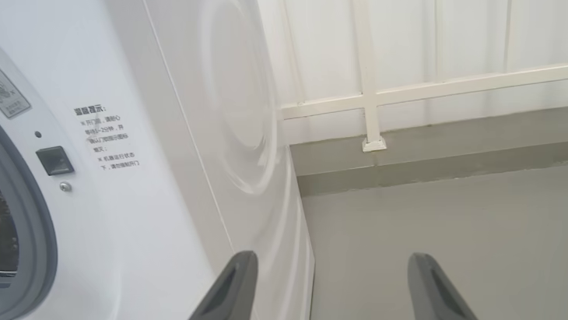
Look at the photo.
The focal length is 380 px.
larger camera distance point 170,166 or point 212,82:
point 212,82
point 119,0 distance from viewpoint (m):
0.244
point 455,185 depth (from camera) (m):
0.895
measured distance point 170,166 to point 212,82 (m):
0.117
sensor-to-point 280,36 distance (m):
0.942
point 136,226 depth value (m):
0.297
